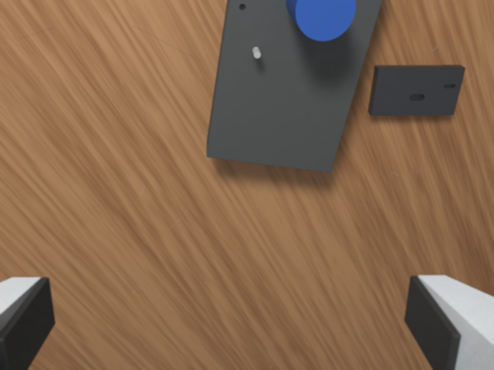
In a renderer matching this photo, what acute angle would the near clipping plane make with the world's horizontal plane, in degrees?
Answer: 30
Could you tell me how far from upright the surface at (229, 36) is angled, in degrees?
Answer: 90
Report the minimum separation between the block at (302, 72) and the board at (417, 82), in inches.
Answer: 1
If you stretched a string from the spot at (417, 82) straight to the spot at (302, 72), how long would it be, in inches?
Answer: 5
